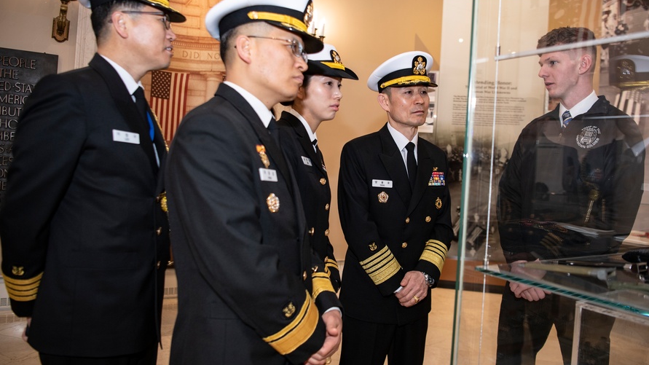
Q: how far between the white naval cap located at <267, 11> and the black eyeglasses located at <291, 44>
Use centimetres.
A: 10
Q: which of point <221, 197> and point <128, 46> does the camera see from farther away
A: point <128, 46>
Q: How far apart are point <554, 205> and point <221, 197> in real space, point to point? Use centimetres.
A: 80
